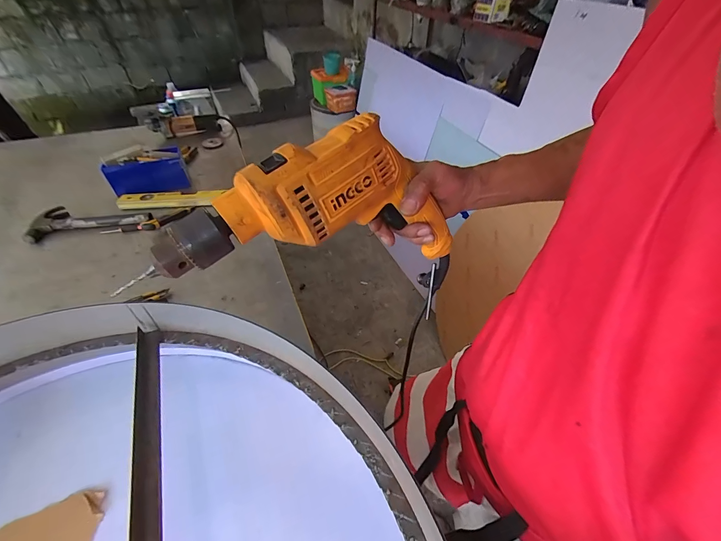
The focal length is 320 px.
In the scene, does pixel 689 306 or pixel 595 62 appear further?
pixel 595 62

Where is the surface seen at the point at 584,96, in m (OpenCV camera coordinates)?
(0.699, -0.543, 0.997)

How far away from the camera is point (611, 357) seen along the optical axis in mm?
195

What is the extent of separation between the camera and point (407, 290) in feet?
5.586

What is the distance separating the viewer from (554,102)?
1.042m

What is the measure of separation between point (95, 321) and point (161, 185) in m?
0.682

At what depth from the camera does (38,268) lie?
743 millimetres

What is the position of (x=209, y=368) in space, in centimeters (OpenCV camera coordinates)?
(-28.2, 18.2, 59.4)

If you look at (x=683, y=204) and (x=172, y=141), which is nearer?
(x=683, y=204)

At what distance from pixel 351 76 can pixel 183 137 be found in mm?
1619

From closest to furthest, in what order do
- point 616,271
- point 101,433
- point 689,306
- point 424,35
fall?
point 689,306
point 616,271
point 101,433
point 424,35

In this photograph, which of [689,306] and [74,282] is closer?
[689,306]

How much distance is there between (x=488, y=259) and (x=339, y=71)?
2.124m

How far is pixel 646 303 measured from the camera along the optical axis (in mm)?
171

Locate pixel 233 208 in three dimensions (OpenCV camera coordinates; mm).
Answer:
(-99, -49, 250)

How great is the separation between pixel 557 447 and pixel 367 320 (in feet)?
4.398

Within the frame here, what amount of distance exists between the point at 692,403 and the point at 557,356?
91 millimetres

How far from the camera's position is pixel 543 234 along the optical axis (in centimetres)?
103.8

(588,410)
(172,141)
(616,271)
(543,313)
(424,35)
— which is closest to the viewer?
(616,271)

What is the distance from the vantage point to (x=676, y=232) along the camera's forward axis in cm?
15.5

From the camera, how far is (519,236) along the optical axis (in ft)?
3.405

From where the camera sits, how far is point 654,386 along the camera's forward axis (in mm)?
169

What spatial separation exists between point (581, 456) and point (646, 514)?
0.042 meters
